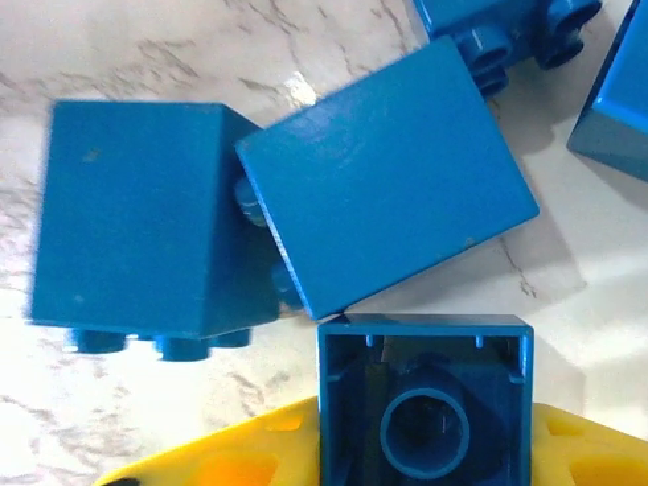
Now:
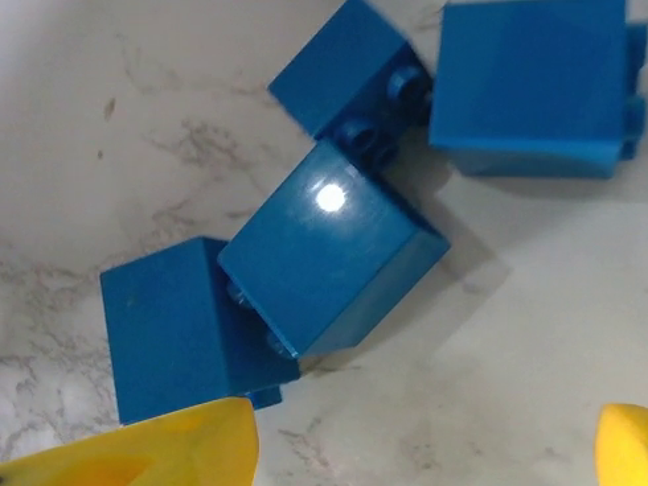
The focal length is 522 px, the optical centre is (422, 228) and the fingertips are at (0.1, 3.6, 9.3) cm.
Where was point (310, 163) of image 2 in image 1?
[414, 64]
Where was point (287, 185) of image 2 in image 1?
[371, 84]
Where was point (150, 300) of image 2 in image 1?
[120, 164]
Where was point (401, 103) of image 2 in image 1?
[553, 30]
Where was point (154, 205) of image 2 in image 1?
[144, 29]
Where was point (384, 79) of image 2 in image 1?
out of view
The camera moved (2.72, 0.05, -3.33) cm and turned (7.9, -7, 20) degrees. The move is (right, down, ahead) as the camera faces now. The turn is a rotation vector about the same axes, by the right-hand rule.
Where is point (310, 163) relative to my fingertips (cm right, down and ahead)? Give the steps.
In image 1: (414, 64)
Lens distortion: small
Without the rotation = (414, 64) rotated by (-7.9, 7, -20) degrees = (434, 140)
Disparity in x = 434 - 310 = 124 px
Pixels from centre = 434 - 422 = 12 px
Depth = (focal length * move right - pixels from centre * move ahead) / disparity = (522 * 2.72 - 12 * (-3.33)) / 124 = (1419.84 - (-39.96)) / 124 = 1459.8 / 124 = 11.8 cm
Right of the camera = (x - centre x) * depth / focal length = (310 - 422) * 11.8 / 522 = -2.5 cm
Down from the camera = (y - centre y) * depth / focal length = (163 - 228) * 11.8 / 522 = -1.5 cm
From the fingertips = (right, down, depth) - fingertips = (-2.5, -1.5, 11.8) - (0.1, 3.6, 9.3) = (-2.6, -5.1, 2.5) cm
If I closed now, would that point be between the fingertips? no
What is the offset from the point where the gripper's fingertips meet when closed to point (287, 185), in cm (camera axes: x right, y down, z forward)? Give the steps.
In image 1: (371, 84)
Lens distortion: small
Without the rotation = (371, 84) rotated by (-7.9, 7, -20) degrees = (402, 173)
Disparity in x = 402 - 287 = 115 px
Pixels from centre = 402 - 422 = -20 px
Depth = (focal length * move right - pixels from centre * move ahead) / disparity = (522 * 2.72 - (-20) * (-3.33)) / 115 = (1419.84 - 66.6) / 115 = 1353.24 / 115 = 11.8 cm
Right of the camera = (x - centre x) * depth / focal length = (287 - 422) * 11.8 / 522 = -3.1 cm
Down from the camera = (y - centre y) * depth / focal length = (185 - 228) * 11.8 / 522 = -1.0 cm
From the fingertips = (right, down, depth) - fingertips = (-3.1, -1.0, 11.8) - (0.1, 3.6, 9.3) = (-3.2, -4.6, 2.5) cm
If I closed now, would that point be between the fingertips? no
